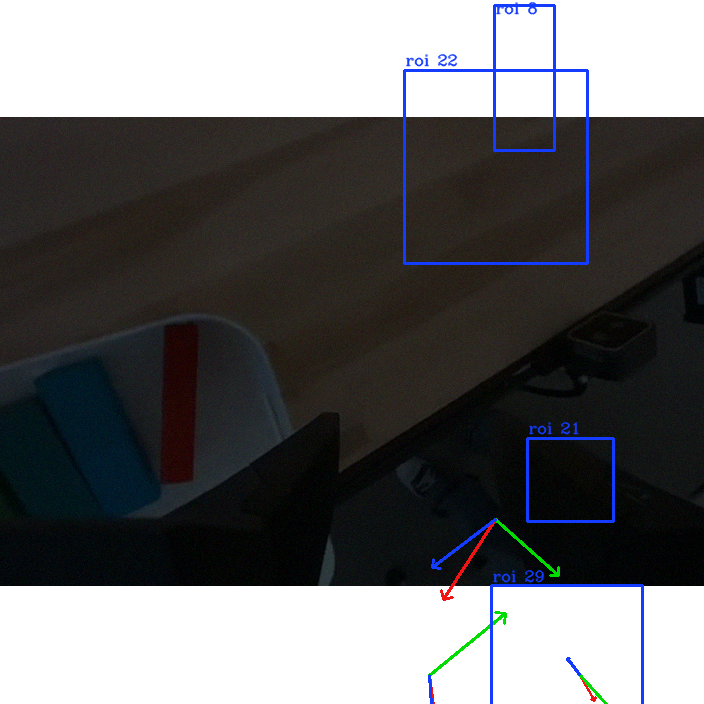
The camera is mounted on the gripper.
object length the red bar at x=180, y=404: 3.4 in
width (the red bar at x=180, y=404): 0.7 in
